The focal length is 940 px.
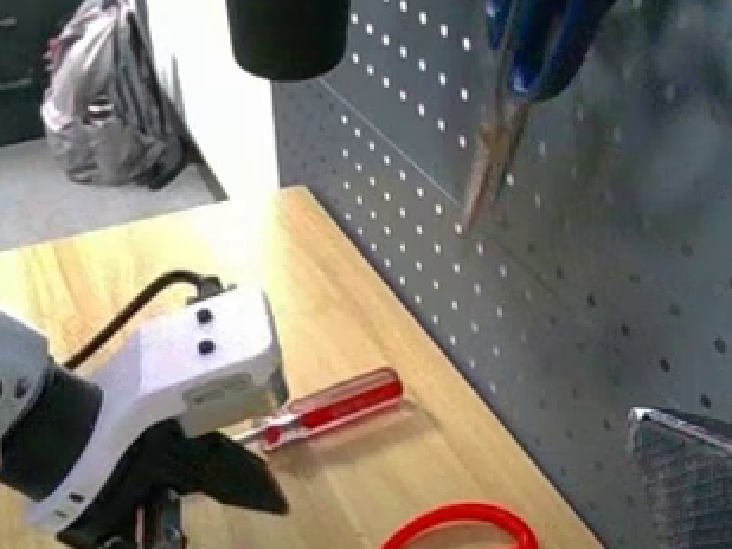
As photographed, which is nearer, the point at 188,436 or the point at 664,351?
the point at 188,436

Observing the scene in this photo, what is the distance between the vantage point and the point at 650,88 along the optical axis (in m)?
0.352

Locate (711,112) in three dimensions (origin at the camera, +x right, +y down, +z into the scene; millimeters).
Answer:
(110, -51, 328)

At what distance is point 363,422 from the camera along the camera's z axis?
19.94 inches

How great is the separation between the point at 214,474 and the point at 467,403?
0.644 ft

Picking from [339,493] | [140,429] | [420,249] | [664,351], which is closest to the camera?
[140,429]

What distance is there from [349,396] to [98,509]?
19.7cm

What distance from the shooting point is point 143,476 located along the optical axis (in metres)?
0.333

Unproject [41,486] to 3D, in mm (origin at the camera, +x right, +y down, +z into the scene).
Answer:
(-117, 76, 322)

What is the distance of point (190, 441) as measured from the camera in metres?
0.340

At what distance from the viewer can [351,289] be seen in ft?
2.016

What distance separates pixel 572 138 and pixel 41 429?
0.243 metres

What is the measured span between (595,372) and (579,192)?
0.088 m

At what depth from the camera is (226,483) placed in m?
0.365

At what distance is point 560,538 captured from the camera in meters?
0.436

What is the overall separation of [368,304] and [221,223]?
0.528ft

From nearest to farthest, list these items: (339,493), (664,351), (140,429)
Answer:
(140,429), (664,351), (339,493)

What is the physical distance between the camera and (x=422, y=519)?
0.439 m

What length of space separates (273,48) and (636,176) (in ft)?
0.584

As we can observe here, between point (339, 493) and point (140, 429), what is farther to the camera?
point (339, 493)

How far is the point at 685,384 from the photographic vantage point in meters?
0.388

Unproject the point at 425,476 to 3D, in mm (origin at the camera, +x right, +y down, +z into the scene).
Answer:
(29, 102, 471)

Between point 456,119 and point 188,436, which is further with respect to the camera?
point 456,119
